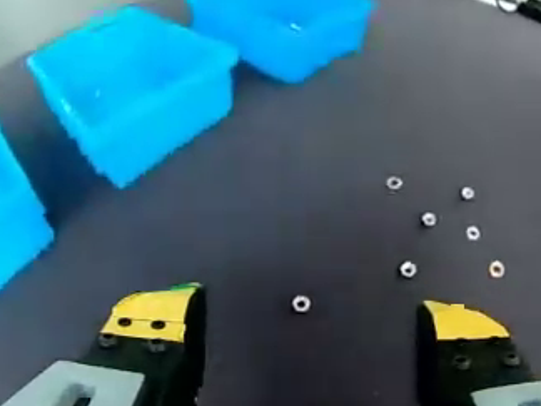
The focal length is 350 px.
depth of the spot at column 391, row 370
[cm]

Around 15.1 centimetres

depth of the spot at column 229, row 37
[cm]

Around 30.6 centimetres

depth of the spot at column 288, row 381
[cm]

Around 15.1 centimetres

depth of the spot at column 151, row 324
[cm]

Around 9.0 centimetres

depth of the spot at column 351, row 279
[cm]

Around 18.2 centimetres

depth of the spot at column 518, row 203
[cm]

Around 20.3 centimetres

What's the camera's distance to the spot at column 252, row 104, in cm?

Around 27.2 centimetres

